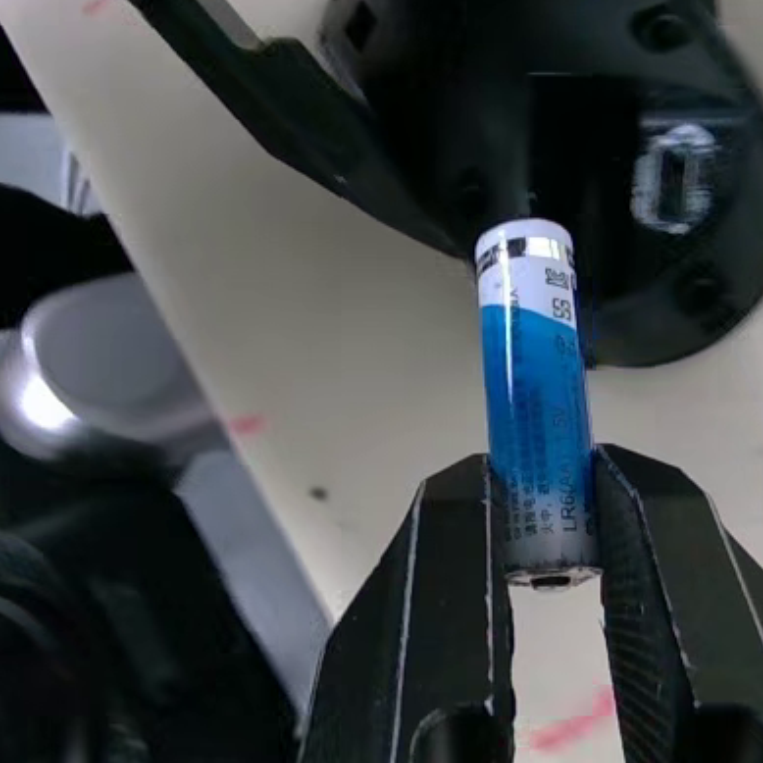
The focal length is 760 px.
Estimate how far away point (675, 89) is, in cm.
12.1
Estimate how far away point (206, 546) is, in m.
0.323
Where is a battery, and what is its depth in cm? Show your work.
Position in the image: (534, 395)
Endpoints: (487, 407), (586, 399)
Apparent span = sqrt((586 - 487)**2 + (407 - 399)**2) = 99 px
Actual span ~ 1.3 cm
Depth = focal length * actual span / apparent span = 760 * 1.3 / 99 = 10.0 cm
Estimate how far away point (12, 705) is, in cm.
22.7
